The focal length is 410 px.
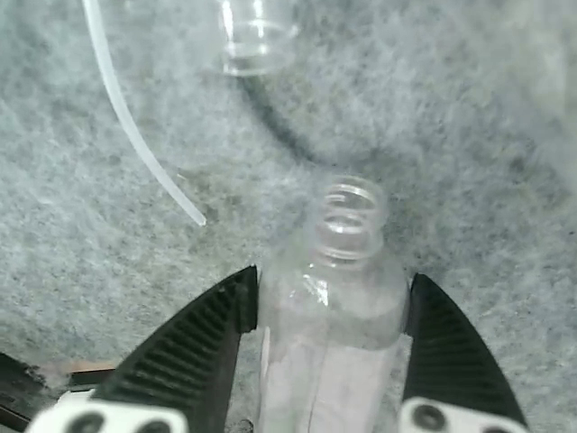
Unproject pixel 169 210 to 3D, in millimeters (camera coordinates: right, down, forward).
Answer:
(-39, -2, 126)

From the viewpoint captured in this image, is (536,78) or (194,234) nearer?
(536,78)

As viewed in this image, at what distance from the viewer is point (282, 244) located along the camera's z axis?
0.407ft

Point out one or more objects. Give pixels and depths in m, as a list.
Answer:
- loose dip tube [135,127]: 0.111 m

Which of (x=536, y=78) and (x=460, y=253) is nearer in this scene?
(x=536, y=78)

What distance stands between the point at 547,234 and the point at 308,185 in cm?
7.2

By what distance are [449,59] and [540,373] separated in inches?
4.94

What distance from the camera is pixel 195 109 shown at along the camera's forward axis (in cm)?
10.6

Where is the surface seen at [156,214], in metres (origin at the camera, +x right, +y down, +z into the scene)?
(-0.044, -0.001, 0.127)

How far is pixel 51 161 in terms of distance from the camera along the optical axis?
0.393 feet

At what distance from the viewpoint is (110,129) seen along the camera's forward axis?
112mm

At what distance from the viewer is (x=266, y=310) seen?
119 millimetres

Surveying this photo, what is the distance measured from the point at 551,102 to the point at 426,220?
0.141 feet

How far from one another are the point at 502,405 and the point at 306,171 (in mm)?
71

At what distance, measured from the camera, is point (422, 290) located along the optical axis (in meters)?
0.117

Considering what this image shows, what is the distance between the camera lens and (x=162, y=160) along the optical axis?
0.380 ft

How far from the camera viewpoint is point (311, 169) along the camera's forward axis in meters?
0.114
